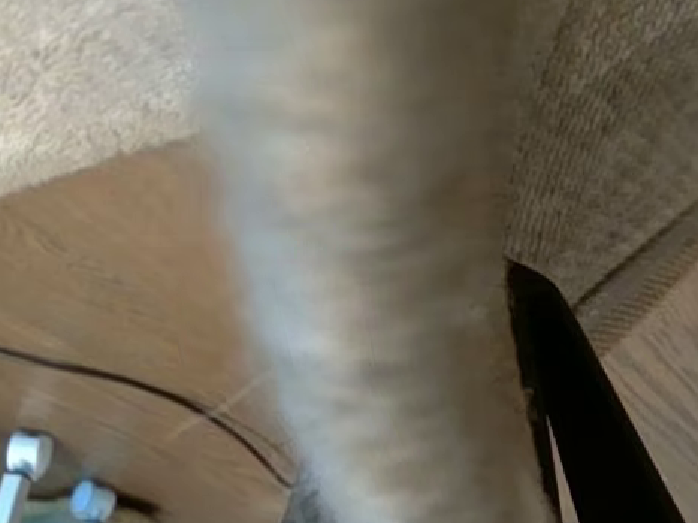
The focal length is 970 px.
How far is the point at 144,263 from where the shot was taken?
619mm

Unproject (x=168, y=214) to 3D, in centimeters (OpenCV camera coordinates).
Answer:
(-10.2, -2.6, 56.3)

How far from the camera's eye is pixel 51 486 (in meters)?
1.11

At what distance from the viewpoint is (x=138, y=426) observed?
0.90 m

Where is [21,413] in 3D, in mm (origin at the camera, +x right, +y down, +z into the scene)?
(-302, 141, 909)

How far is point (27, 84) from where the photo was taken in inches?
18.74

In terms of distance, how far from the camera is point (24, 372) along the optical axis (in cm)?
81.9

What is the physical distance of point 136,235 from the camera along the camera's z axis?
0.59 meters

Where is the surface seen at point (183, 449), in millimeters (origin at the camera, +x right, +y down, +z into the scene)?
(-158, 180, 933)

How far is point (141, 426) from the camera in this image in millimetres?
897

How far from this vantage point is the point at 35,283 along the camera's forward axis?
66.6 centimetres

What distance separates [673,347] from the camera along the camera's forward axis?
0.63 metres
